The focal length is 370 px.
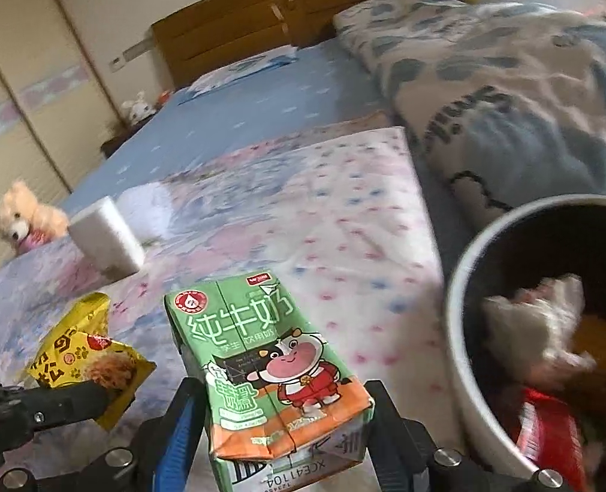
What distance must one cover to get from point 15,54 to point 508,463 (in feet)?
8.627

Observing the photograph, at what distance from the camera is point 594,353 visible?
187 millimetres

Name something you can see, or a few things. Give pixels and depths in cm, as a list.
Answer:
- wrapper (86, 353): 15.0 cm
- bin (457, 311): 16.3 cm
- white box (106, 240): 31.2 cm
- folded blue quilt (541, 102): 34.6 cm
- green milk carton (265, 377): 10.1 cm
- teddy bear (23, 222): 60.0 cm

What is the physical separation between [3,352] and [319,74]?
127.5cm

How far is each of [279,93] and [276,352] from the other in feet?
4.006

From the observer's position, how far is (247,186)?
406 millimetres

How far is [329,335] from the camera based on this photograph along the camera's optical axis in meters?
0.199

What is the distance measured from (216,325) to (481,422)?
0.347 feet

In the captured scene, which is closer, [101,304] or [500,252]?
[101,304]

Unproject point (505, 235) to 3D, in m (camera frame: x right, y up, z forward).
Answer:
(0.123, 0.009, 0.202)

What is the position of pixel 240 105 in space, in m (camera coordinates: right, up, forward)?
(-0.215, 0.503, 1.238)

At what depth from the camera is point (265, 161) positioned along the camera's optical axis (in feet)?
1.490

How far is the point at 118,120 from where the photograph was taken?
2494 millimetres

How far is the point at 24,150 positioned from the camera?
5.270 feet

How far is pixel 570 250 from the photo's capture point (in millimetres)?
206

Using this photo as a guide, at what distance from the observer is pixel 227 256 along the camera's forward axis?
30.4cm

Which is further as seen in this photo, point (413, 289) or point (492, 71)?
point (492, 71)

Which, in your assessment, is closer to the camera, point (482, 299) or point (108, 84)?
point (482, 299)
